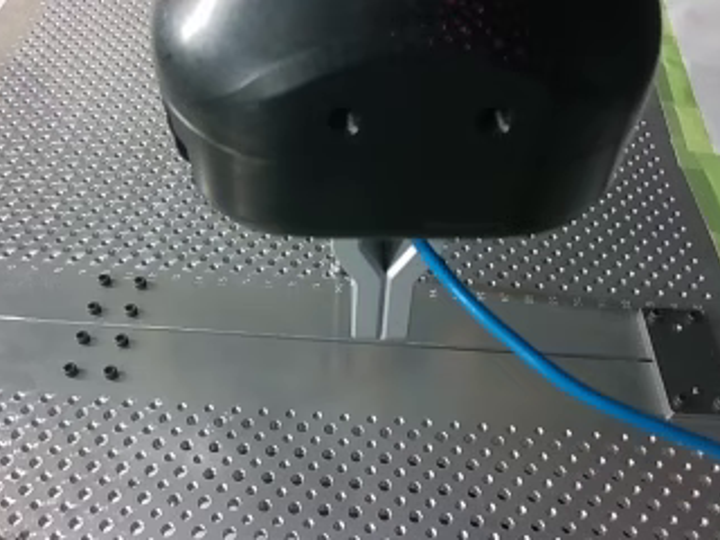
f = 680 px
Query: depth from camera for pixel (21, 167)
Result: 25.9 inches
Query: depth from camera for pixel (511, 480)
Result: 18.5 inches
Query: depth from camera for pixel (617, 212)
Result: 25.8 inches
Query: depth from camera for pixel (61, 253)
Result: 23.1 inches
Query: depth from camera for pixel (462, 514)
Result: 17.8 inches
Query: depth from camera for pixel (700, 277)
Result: 23.8 inches
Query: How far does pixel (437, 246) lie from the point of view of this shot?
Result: 24.3 inches
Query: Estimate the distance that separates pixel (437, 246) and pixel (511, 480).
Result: 8.8 inches
